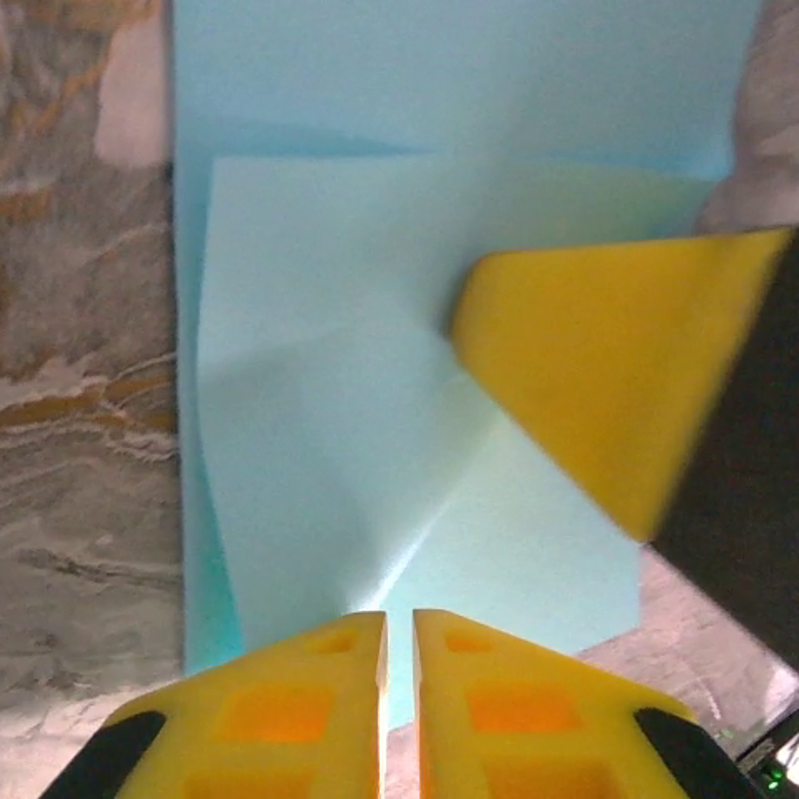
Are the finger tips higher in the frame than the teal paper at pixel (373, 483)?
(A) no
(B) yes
A

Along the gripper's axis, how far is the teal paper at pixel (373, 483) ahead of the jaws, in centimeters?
1.7 cm

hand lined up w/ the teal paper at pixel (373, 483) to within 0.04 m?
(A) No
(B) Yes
B

